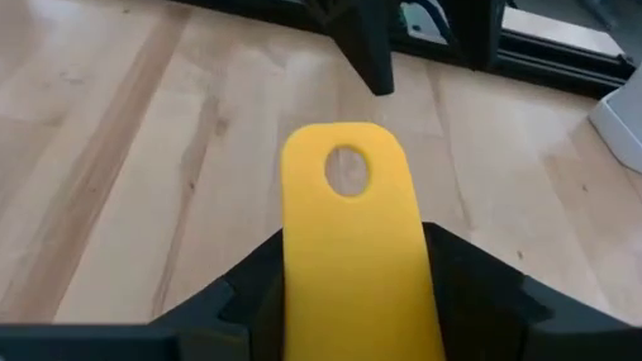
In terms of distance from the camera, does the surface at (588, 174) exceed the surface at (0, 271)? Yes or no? yes
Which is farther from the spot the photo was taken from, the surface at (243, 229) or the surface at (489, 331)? the surface at (243, 229)
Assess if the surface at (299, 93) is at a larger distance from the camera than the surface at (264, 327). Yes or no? yes
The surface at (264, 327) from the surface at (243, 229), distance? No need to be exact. 0.17 m
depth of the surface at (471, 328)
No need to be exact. 0.07 m
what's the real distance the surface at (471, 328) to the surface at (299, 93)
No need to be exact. 0.28 m
